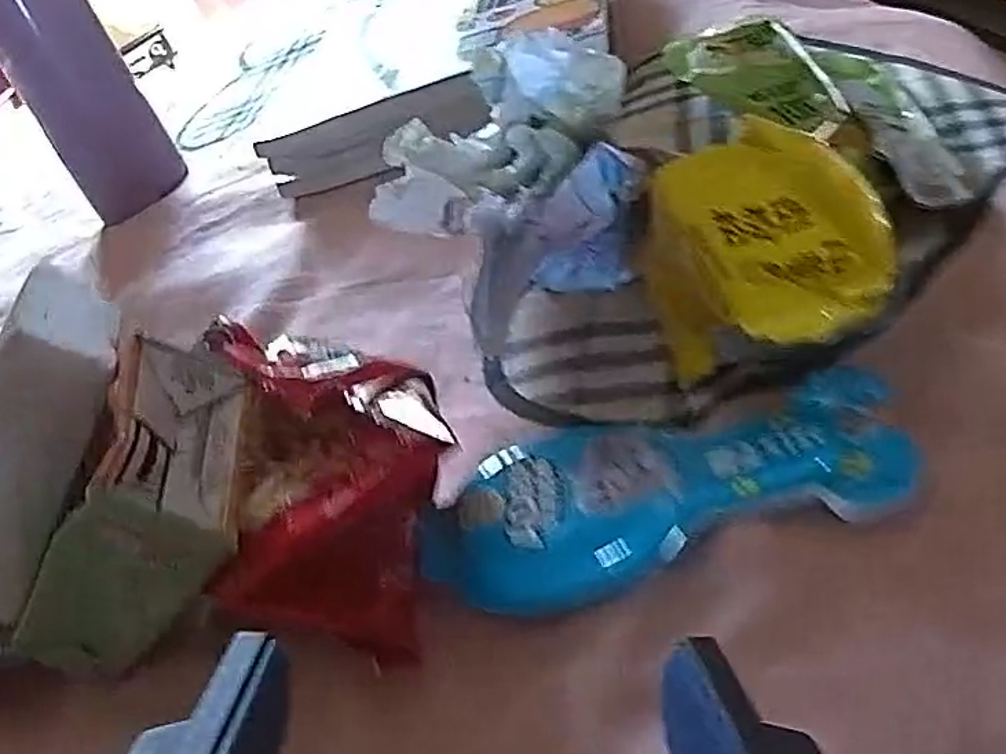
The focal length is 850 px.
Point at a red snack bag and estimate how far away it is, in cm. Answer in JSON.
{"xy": [328, 507], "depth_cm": 16.4}
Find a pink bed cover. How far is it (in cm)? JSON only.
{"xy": [932, 659], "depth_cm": 13.0}
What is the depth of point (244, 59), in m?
0.591
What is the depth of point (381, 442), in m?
0.167
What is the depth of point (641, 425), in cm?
19.8
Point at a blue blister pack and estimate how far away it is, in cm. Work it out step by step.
Position in the image: (670, 491)
Edge pixels: (420, 565), (886, 421)
Size in pixels = sqrt((886 - 420)**2 + (565 - 421)**2) = 488 px
Real size ~ 10.5 cm
Depth = focal length * real size / size in pixels = 850 * 10.5 / 488 = 18.3 cm
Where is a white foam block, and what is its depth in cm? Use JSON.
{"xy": [26, 436], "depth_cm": 17.0}
